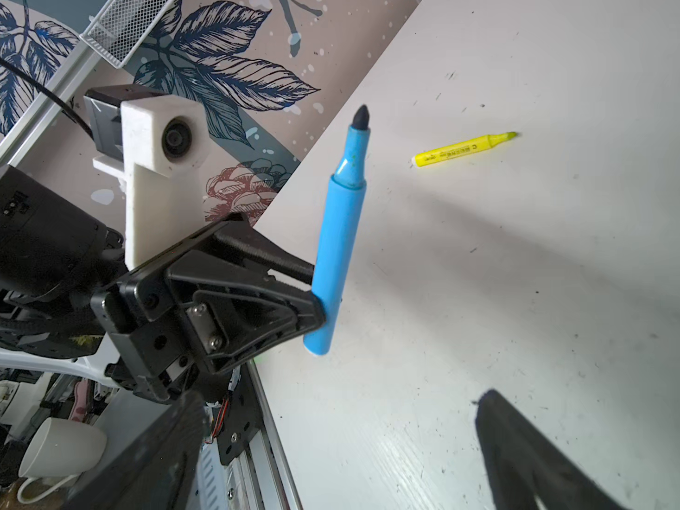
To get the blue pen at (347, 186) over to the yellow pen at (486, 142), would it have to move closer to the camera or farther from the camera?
farther
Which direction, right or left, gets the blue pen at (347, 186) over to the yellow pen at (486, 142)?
right
